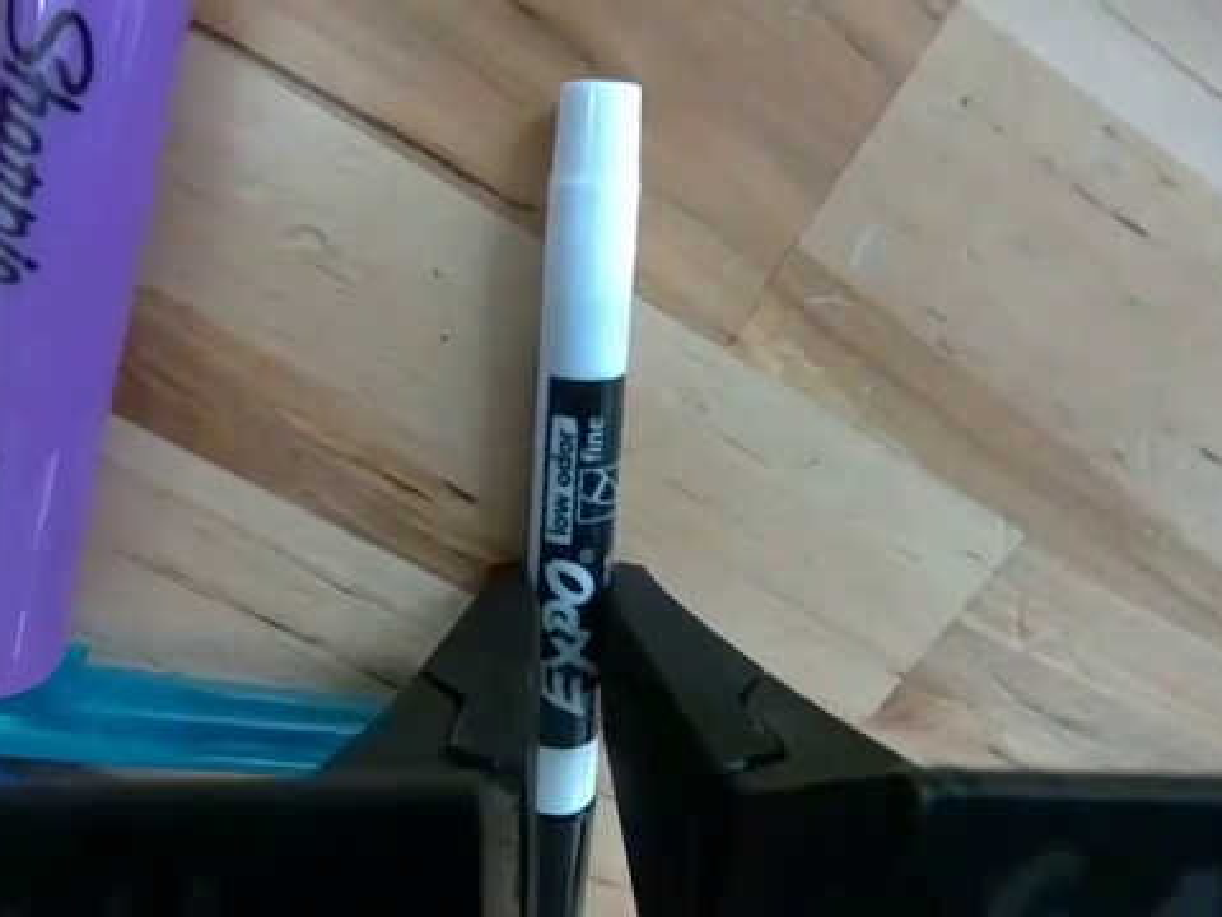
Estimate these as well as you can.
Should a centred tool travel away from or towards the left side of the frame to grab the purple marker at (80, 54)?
towards
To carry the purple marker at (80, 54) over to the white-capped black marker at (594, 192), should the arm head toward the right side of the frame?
yes
